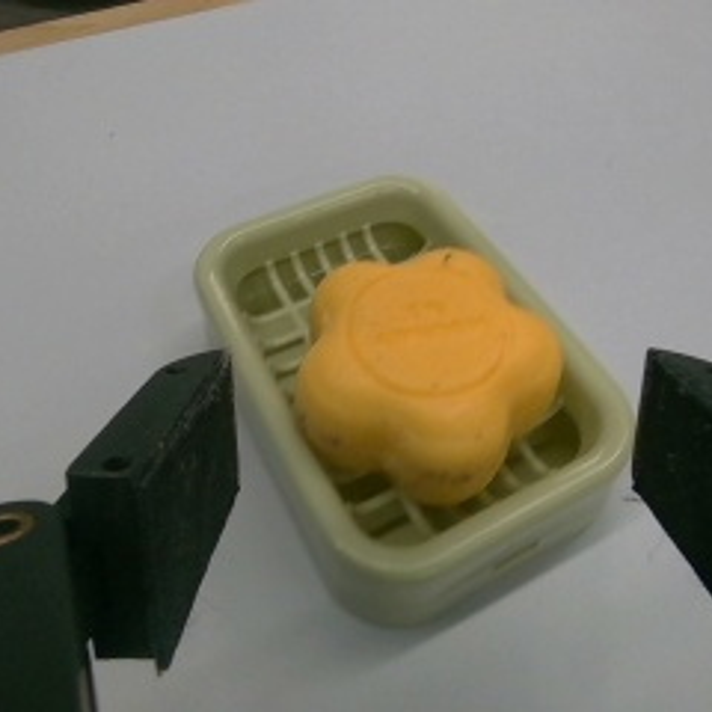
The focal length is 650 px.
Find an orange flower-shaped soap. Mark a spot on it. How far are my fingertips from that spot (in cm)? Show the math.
Where the fingertips would meet: at (423, 399), depth ≈ 11.4 cm
Orange flower-shaped soap: at (428, 372), depth ≈ 14.3 cm
Forward = object depth - fingertip depth = 14.3 - 11.4 = 2.9 cm
Right of the fingertips ≈ 0.4 cm
Down from the fingertips ≈ -0.4 cm
Total distance = sqrt(forward^2 + right^2 + down^2) = sqrt(2.9^2 + 0.4^2 + (-0.4)^2) = 3.0 cm
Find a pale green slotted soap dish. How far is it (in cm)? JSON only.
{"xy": [437, 571], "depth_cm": 13.9}
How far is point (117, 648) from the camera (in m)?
0.073
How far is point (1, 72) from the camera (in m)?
0.304
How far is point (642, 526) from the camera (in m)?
0.175
